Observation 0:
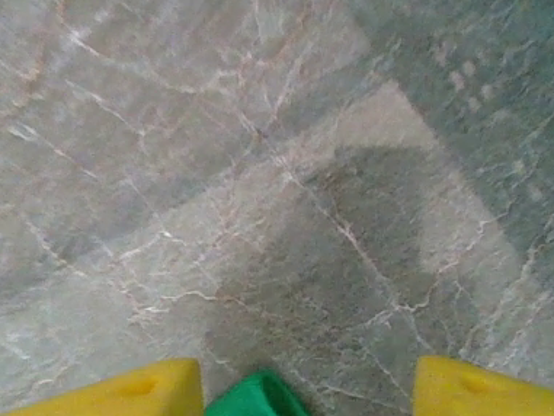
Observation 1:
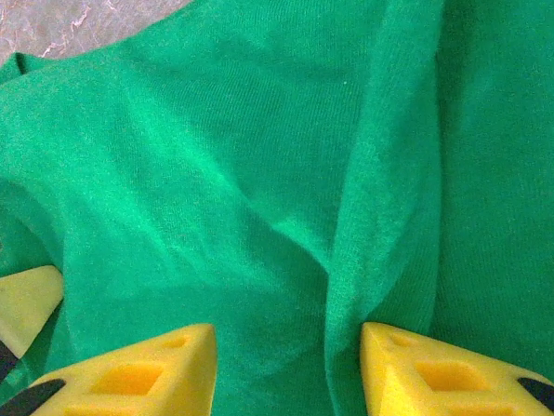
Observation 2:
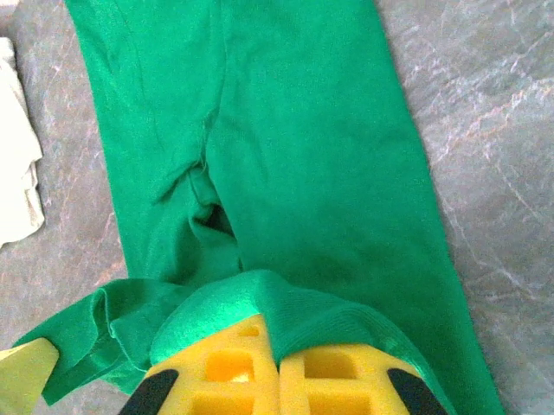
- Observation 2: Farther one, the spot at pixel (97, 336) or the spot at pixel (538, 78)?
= spot at pixel (97, 336)
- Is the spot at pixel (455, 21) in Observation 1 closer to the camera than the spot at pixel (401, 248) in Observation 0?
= Yes
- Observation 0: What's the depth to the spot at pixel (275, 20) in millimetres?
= 127
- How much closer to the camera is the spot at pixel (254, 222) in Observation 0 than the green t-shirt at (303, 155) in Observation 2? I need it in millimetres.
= 35
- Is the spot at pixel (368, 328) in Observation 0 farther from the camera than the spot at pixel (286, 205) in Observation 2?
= No
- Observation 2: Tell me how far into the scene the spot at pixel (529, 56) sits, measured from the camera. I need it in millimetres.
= 120
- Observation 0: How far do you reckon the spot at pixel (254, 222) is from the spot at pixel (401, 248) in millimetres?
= 33
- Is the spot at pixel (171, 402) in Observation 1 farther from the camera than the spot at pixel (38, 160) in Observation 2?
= No
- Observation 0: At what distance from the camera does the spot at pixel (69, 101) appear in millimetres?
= 134
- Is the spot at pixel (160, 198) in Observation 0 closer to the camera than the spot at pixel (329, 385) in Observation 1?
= No
